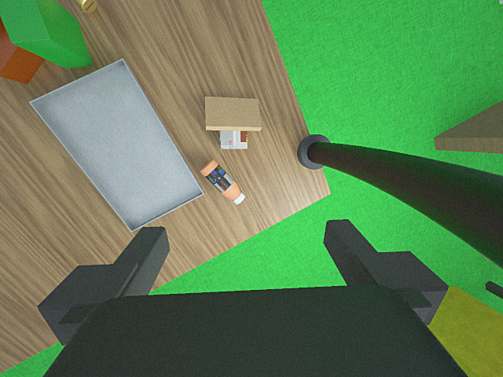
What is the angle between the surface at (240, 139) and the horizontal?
approx. 0 degrees
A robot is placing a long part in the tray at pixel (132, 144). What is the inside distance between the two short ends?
approx. 30.5 cm
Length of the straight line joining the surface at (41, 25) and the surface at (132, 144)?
approx. 21.0 cm
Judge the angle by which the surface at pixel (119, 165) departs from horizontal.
approx. 0 degrees
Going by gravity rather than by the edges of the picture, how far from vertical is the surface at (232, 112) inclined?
approx. 55 degrees
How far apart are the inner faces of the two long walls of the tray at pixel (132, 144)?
approx. 18.5 cm
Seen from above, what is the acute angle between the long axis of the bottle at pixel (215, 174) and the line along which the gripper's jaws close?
approx. 51 degrees
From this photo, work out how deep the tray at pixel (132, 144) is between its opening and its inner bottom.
approx. 2.0 cm
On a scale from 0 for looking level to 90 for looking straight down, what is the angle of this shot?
approx. 72 degrees
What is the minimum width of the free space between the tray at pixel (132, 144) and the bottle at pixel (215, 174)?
approx. 1.9 cm
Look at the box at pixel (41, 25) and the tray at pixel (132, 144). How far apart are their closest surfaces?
approx. 1.9 cm
